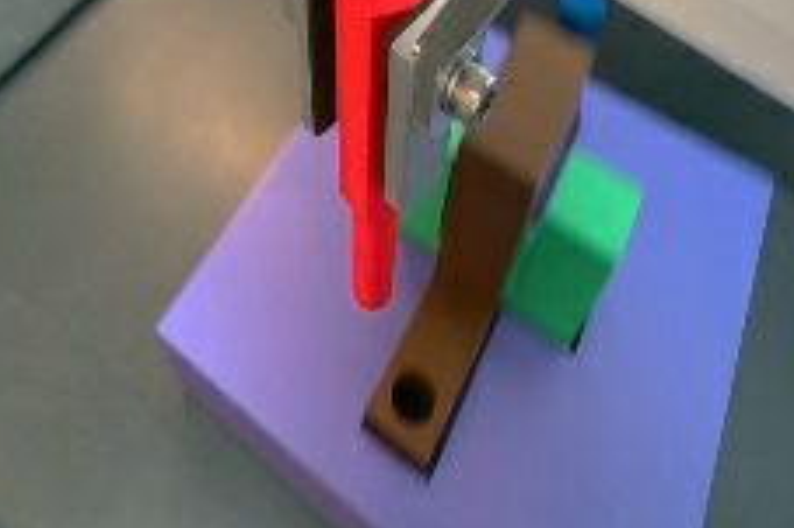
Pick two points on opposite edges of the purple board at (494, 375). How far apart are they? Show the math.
Real size ~ 24.5 cm
Edge pixels: (172, 309), (720, 422)
Apparent size = sqrt((720 - 172)**2 + (422 - 309)**2) = 560 px
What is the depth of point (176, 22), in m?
0.417
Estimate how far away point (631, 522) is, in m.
0.215
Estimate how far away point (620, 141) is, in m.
0.298
